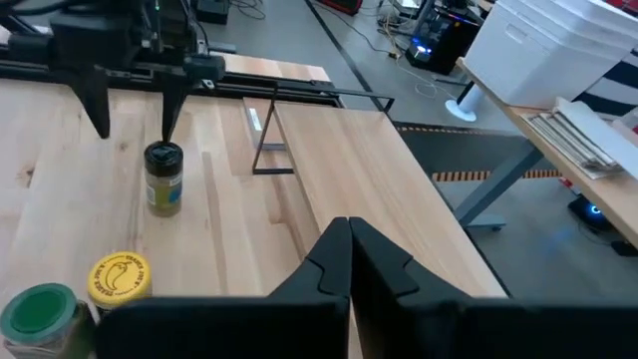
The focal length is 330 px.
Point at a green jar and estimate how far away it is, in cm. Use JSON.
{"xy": [162, 153], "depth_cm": 39.4}
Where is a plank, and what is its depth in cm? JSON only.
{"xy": [364, 179], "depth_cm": 41.7}
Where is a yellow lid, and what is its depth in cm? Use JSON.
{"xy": [121, 273], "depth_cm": 28.8}
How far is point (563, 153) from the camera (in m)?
0.951
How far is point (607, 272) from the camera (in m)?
2.063
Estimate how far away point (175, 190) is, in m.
0.429
